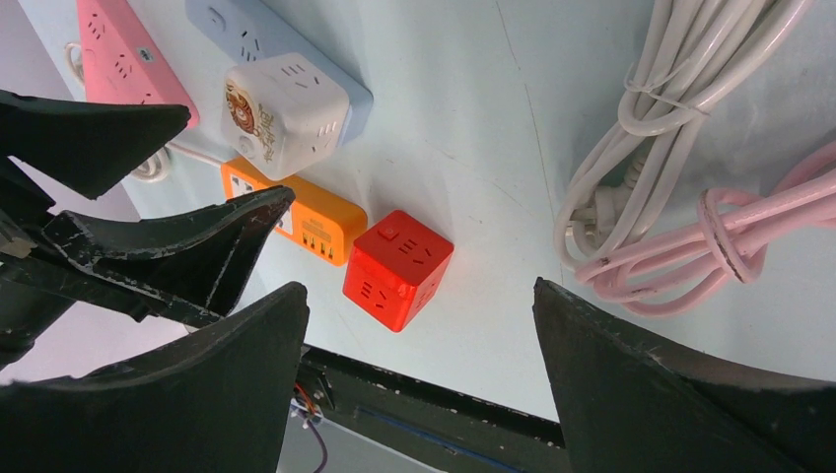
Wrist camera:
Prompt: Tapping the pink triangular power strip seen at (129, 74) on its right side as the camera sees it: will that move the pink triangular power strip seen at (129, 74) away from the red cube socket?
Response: yes

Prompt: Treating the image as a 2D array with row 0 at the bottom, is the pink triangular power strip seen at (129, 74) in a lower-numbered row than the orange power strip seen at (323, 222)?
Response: no

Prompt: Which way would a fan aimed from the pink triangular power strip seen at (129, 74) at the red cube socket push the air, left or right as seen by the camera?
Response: right

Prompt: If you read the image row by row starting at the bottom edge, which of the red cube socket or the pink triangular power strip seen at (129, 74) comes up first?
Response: the red cube socket

